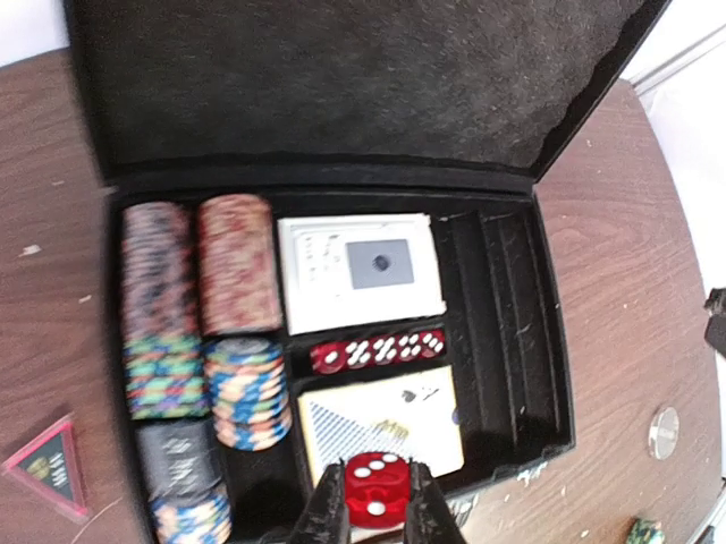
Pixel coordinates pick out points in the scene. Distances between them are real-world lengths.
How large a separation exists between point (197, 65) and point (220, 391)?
15.5 centimetres

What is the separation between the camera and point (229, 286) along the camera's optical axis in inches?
6.94

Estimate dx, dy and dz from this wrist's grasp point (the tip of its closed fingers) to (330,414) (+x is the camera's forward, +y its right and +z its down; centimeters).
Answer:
(10.4, -2.4, 1.8)

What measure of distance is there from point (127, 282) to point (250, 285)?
0.064 meters

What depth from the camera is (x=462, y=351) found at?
0.255 metres

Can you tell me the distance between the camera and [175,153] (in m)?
0.180

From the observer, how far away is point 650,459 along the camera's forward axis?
320 millimetres

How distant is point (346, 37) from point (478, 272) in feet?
0.574

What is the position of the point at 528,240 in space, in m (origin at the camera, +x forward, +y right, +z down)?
(0.275, 0.119, -0.032)

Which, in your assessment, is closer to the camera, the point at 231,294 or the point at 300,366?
the point at 231,294

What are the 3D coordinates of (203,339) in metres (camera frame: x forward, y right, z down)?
(0.181, -0.086, 0.029)

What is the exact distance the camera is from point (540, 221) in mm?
269

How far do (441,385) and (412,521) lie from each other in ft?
0.527

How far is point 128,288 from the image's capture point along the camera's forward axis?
0.163 m

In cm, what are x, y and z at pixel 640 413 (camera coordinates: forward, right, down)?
(32.3, 28.6, 13.9)

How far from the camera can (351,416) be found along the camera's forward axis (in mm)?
200

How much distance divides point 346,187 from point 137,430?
0.175 meters

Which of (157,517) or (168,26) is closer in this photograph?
(168,26)

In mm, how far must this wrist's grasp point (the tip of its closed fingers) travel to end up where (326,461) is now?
110

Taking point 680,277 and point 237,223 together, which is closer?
point 237,223

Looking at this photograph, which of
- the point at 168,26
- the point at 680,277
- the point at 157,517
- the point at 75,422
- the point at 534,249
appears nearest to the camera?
the point at 168,26

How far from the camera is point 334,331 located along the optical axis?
215 mm

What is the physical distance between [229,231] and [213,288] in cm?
2.9

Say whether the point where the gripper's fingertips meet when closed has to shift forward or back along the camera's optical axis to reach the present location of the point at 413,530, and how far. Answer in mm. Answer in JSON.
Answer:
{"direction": "back", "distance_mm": 31}

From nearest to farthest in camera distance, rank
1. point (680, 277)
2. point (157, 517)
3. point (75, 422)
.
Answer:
point (157, 517), point (75, 422), point (680, 277)

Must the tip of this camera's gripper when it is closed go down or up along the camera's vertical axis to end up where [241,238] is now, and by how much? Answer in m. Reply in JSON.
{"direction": "up", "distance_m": 0.075}

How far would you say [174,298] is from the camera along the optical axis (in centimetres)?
16.9
